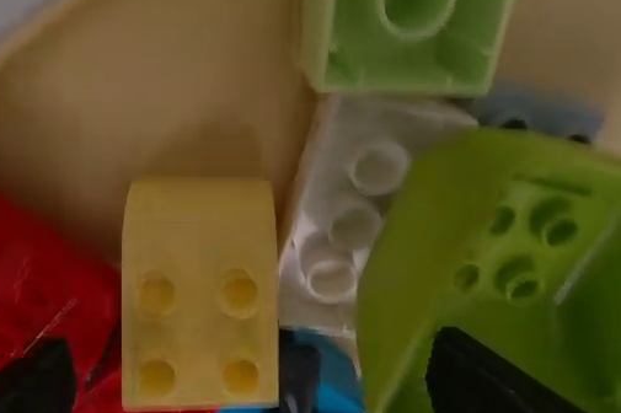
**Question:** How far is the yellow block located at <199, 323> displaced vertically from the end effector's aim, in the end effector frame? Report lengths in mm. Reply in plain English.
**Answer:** That's 2 mm up, gripper frame.

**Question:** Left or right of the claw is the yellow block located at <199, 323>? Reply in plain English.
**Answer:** Left, no doubt.

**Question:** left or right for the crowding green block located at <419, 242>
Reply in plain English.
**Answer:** Right, as far as I can tell.

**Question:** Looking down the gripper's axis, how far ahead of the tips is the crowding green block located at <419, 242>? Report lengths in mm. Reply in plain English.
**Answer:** Close to 14 mm.

